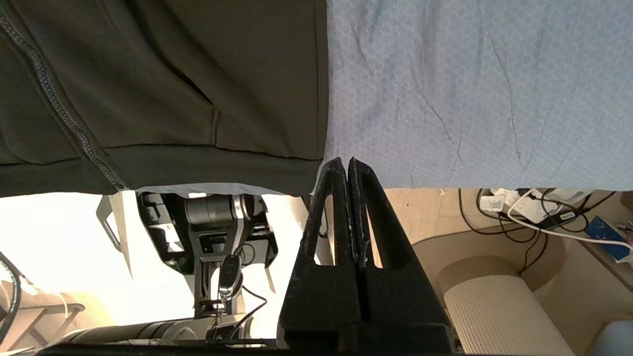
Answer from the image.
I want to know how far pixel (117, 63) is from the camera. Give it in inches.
11.2in
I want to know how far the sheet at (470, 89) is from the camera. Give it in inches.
11.6in
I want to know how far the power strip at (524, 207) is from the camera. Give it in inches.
39.1in
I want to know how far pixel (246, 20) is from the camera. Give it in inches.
10.5in
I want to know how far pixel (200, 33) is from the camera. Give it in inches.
10.8in
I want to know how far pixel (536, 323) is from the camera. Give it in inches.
37.7in
